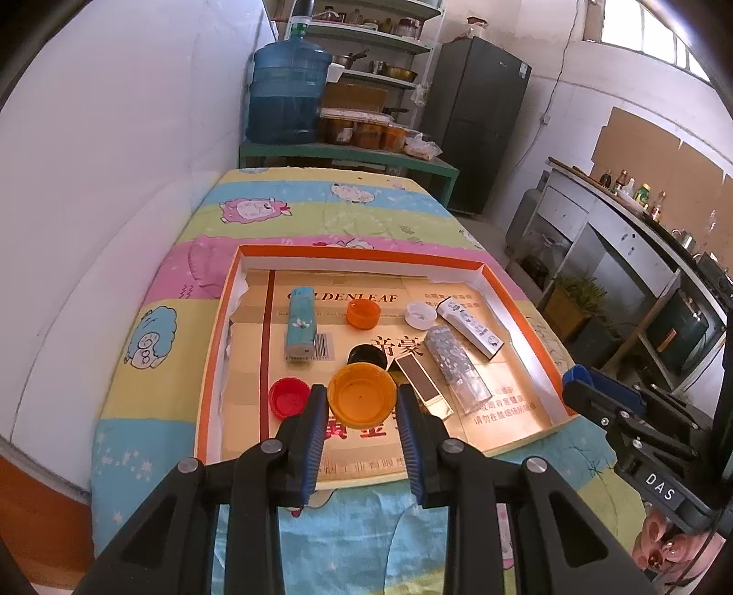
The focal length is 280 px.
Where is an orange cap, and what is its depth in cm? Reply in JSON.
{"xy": [362, 393], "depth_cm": 12.8}
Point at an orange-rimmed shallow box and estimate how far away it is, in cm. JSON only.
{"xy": [245, 358], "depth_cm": 20.5}
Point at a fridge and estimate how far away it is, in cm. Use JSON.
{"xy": [479, 100], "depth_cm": 139.7}
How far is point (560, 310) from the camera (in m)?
1.129
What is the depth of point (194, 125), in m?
0.323
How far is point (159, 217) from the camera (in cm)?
26.9
